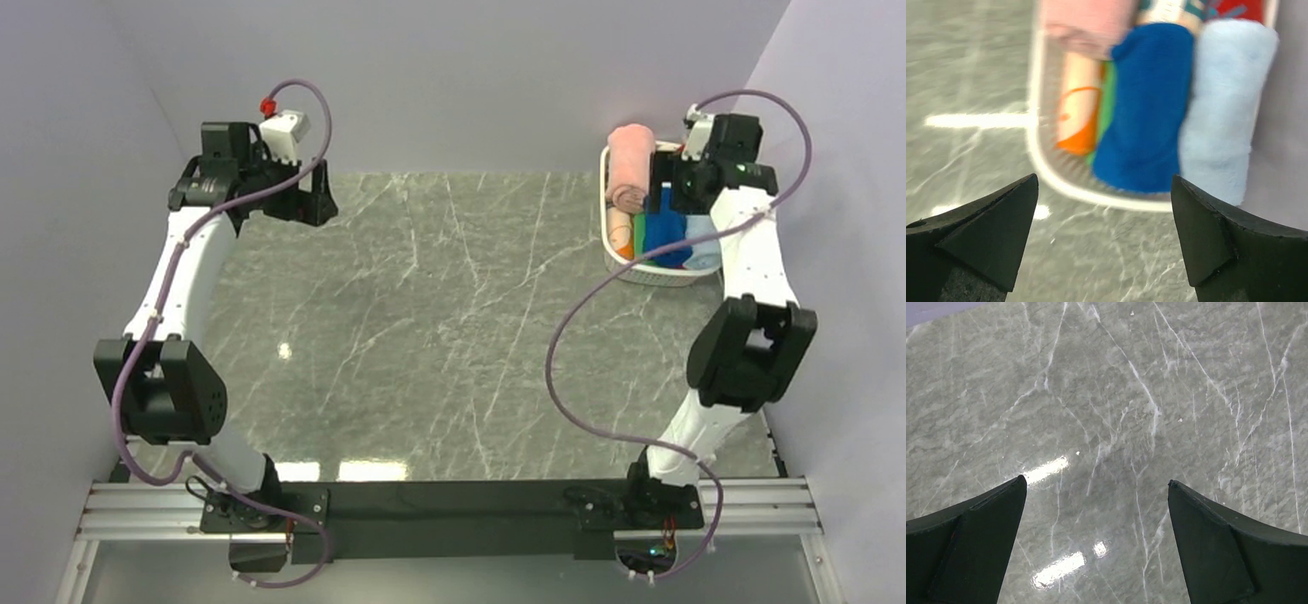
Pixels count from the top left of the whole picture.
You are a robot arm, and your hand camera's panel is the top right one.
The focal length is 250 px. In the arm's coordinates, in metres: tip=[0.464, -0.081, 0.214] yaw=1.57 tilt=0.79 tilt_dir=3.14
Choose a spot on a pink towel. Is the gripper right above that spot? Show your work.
Pink towel: at (1088, 25)
Where the gripper would land: (1107, 160)
Offset right in the picture ≈ -0.015 m
Offset up in the picture ≈ 0.118 m
Picture right, in the arm's axes = (cos(yaw), sin(yaw)) = (cos(1.57), sin(1.57)) = (0.001, 1.000)
Picture up, in the arm's axes = (-sin(yaw), cos(yaw)) = (-1.000, 0.001)
Move = offset right × picture right + offset up × picture up = -0.015 × (0.001, 1.000) + 0.118 × (-1.000, 0.001) = (-0.118, -0.015) m
Target = tip + move = (0.464, -0.081) + (-0.118, -0.015) = (0.346, -0.096) m
Length of the move = √((-0.118)² + (-0.015)²) = 0.119 m
Lined up (within 0.02 m)? 0.119 ≥ 0.02, so no
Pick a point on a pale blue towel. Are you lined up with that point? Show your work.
Pale blue towel: at (1226, 107)
Where the gripper would land: (1107, 160)
Offset right in the picture ≈ 0.111 m
Offset up in the picture ≈ 0.051 m
Picture right, in the arm's axes = (cos(yaw), sin(yaw)) = (cos(1.57), sin(1.57)) = (0.001, 1.000)
Picture up, in the arm's axes = (-sin(yaw), cos(yaw)) = (-1.000, 0.001)
Move = offset right × picture right + offset up × picture up = 0.111 × (0.001, 1.000) + 0.051 × (-1.000, 0.001) = (-0.051, 0.111) m
Target = tip + move = (0.464, -0.081) + (-0.051, 0.111) = (0.413, 0.030) m
Length of the move = √((-0.051)² + 0.111²) = 0.122 m
Lined up (within 0.02 m)? 0.122 ≥ 0.02, so no
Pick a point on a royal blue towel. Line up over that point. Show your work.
Royal blue towel: at (1148, 107)
Where the gripper would land: (1107, 160)
Offset right in the picture ≈ 0.038 m
Offset up in the picture ≈ 0.051 m
Picture right, in the arm's axes = (cos(yaw), sin(yaw)) = (cos(1.57), sin(1.57)) = (0.001, 1.000)
Picture up, in the arm's axes = (-sin(yaw), cos(yaw)) = (-1.000, 0.001)
Move = offset right × picture right + offset up × picture up = 0.038 × (0.001, 1.000) + 0.051 × (-1.000, 0.001) = (-0.051, 0.038) m
Target = tip + move = (0.464, -0.081) + (-0.051, 0.038) = (0.413, -0.043) m
Length of the move = √((-0.051)² + 0.038²) = 0.064 m
Lined up before moving (within 0.02 m)? 0.064 ≥ 0.02, so no
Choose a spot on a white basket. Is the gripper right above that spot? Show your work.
White basket: at (1071, 190)
Where the gripper would land: (1107, 160)
Offset right in the picture ≈ -0.041 m
Offset up in the picture ≈ -0.036 m
Picture right, in the arm's axes = (cos(yaw), sin(yaw)) = (cos(1.57), sin(1.57)) = (0.001, 1.000)
Picture up, in the arm's axes = (-sin(yaw), cos(yaw)) = (-1.000, 0.001)
Move = offset right × picture right + offset up × picture up = -0.041 × (0.001, 1.000) + (-0.036) × (-1.000, 0.001) = (0.036, -0.041) m
Target = tip + move = (0.464, -0.081) + (0.036, -0.041) = (0.500, -0.122) m
Length of the move = √(0.036² + (-0.041)²) = 0.055 m
Lined up (within 0.02 m)? 0.055 ≥ 0.02, so no
